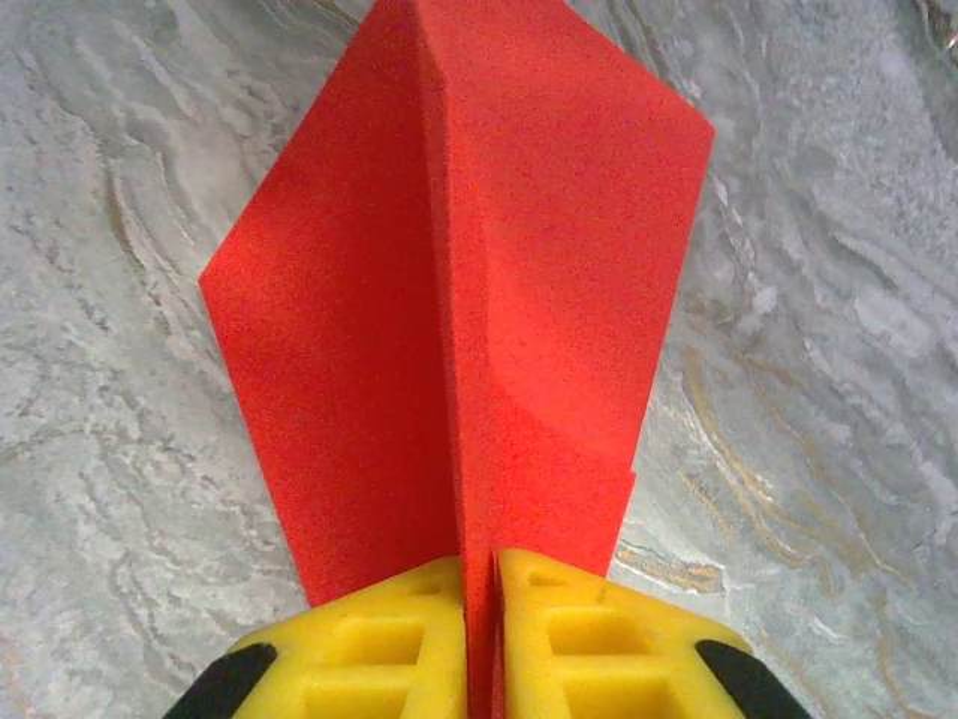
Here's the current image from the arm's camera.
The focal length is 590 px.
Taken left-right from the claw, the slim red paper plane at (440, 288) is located 0.9 cm to the left.
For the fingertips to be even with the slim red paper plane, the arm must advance 4.5 cm.
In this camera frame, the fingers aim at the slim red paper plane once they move up.
